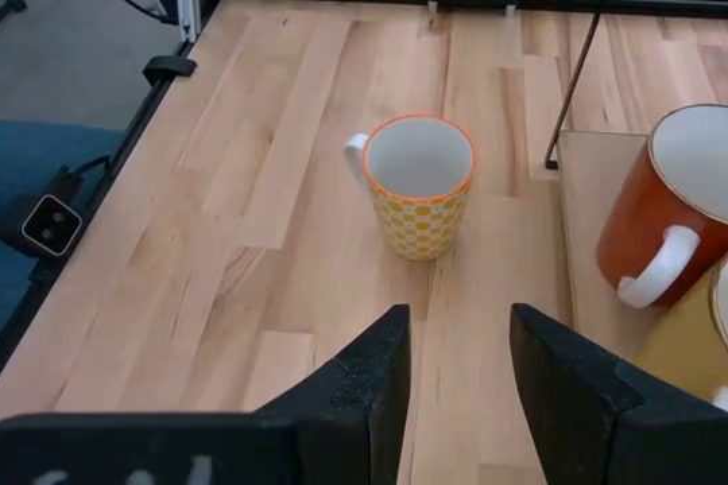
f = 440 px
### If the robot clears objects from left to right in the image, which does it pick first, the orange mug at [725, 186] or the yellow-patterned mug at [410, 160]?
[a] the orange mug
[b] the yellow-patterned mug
[b] the yellow-patterned mug

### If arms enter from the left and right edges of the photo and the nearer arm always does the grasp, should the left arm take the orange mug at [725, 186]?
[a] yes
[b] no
[b] no

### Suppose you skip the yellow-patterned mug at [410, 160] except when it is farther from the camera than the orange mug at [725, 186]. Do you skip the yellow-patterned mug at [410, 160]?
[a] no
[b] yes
[a] no

